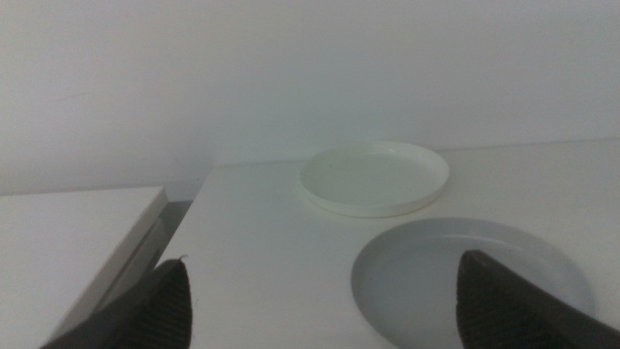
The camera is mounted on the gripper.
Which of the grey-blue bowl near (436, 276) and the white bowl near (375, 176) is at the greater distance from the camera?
white bowl
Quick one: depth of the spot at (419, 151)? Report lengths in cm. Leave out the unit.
61.7
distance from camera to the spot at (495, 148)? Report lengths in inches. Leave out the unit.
25.2
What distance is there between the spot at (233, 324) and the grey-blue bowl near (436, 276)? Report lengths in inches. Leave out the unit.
7.2
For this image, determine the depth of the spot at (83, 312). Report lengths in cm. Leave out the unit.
42.1
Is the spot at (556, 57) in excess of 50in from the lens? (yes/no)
no
